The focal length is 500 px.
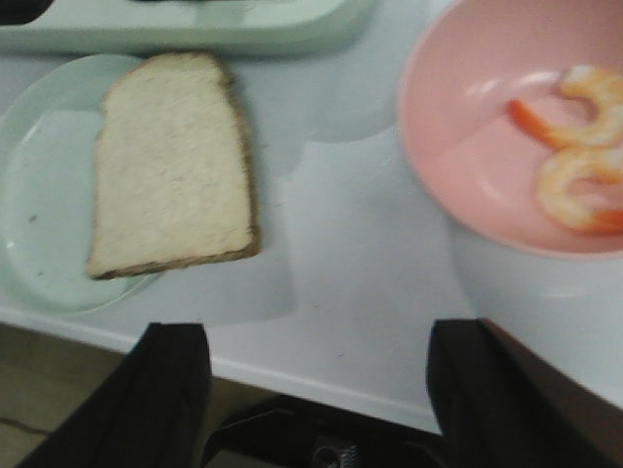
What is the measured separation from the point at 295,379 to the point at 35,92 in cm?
28.1

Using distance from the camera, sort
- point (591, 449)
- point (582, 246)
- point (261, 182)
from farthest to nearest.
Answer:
point (261, 182) → point (582, 246) → point (591, 449)

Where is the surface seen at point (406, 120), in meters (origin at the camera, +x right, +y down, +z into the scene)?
(0.042, -0.051, 0.222)

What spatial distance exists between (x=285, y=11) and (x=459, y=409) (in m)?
0.229

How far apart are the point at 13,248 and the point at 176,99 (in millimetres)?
166

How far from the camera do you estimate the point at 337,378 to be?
26.6 centimetres

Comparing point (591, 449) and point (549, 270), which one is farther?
point (549, 270)

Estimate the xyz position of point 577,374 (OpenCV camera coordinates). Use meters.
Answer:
(0.122, 0.064, 0.232)

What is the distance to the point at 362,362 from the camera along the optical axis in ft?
0.866

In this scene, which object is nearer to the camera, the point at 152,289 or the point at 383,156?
the point at 383,156

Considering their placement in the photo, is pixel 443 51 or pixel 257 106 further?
pixel 257 106

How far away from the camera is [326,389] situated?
26.7cm

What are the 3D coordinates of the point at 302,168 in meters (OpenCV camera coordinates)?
(-0.006, -0.040, 0.302)

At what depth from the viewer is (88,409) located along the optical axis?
8.1cm

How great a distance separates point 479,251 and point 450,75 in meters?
0.090

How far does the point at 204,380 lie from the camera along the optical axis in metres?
0.106

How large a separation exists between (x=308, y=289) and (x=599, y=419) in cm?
21.4

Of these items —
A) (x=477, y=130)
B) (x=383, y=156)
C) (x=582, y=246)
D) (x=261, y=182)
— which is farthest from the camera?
(x=261, y=182)

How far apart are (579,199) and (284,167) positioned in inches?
6.34

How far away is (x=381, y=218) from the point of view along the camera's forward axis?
0.915 ft

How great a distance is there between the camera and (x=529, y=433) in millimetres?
78

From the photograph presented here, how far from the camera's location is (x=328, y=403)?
0.266 m

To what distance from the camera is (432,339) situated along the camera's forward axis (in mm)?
110
